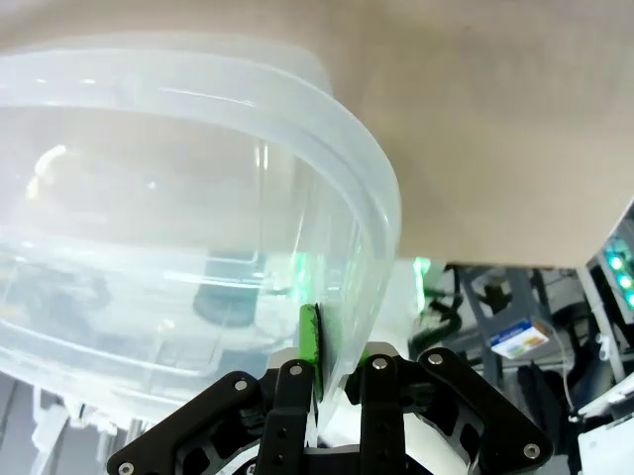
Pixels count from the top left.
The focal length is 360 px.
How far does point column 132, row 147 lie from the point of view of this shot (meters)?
0.189 m
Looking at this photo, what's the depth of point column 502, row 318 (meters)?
1.314 m
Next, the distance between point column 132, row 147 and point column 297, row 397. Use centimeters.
17.3 cm
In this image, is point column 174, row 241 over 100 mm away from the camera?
yes
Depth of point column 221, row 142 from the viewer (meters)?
0.189 m
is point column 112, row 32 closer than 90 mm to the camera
no
